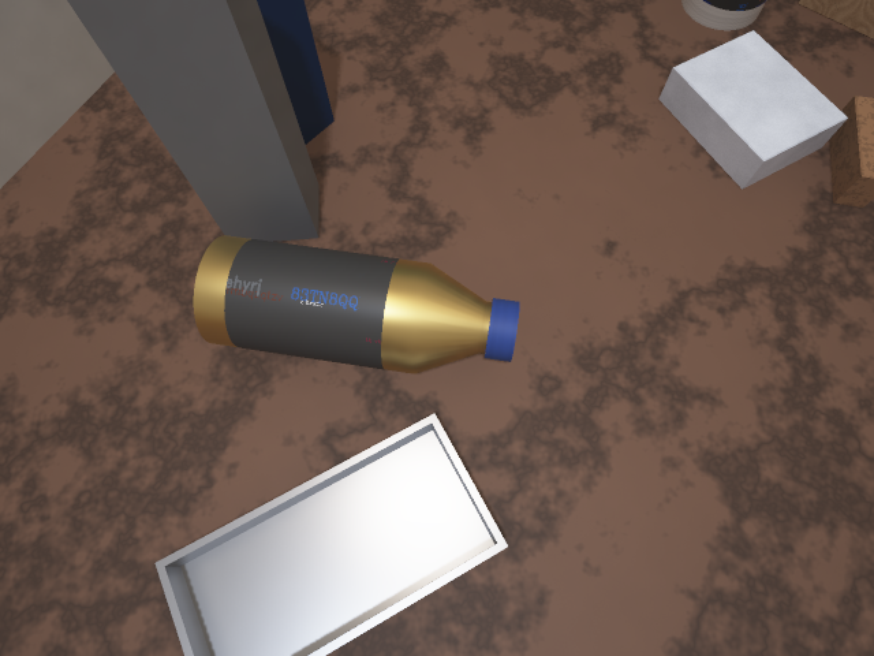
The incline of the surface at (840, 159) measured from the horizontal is 90 deg.
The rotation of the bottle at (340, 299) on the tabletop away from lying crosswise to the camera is 9 deg.
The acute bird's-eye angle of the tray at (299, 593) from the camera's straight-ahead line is 64 deg.
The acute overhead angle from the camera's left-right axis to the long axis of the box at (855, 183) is 78 deg.
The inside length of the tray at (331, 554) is 5.2in.
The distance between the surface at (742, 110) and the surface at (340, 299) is 10.2in.
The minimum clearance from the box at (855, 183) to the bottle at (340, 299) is 8.2in.
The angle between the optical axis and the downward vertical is 23 deg.
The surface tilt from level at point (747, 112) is 0 deg.
